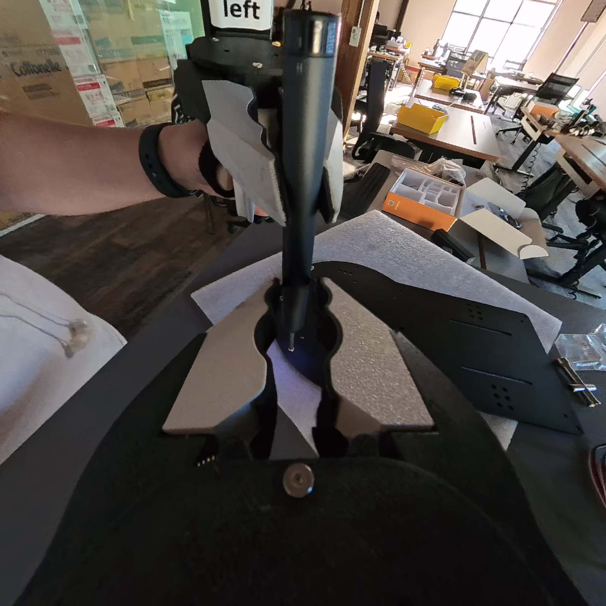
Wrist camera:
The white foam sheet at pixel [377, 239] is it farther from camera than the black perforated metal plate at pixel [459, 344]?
Yep.

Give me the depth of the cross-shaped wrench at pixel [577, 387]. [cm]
23.8

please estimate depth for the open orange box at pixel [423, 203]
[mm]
1077

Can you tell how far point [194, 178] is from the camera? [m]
0.213

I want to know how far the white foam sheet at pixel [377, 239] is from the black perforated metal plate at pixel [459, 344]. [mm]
173

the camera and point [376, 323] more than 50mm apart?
Yep.

